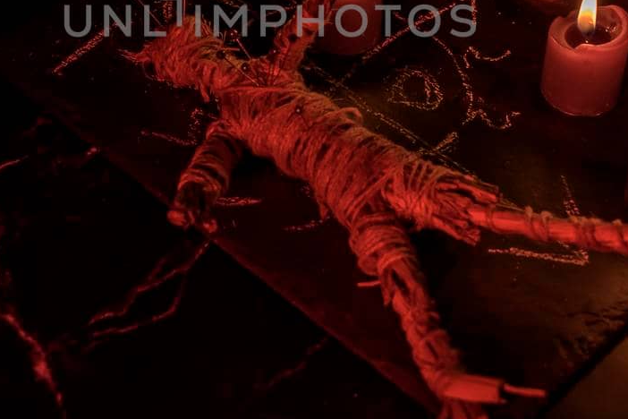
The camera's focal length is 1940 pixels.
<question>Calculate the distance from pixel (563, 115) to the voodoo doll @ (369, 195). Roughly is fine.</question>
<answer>approximately 12 cm</answer>
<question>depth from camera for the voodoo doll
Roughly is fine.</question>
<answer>approximately 81 cm</answer>
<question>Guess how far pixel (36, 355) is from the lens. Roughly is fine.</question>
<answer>approximately 80 cm</answer>
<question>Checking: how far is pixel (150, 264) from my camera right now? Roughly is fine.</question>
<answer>approximately 83 cm</answer>
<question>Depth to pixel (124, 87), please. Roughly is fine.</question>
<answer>approximately 90 cm</answer>
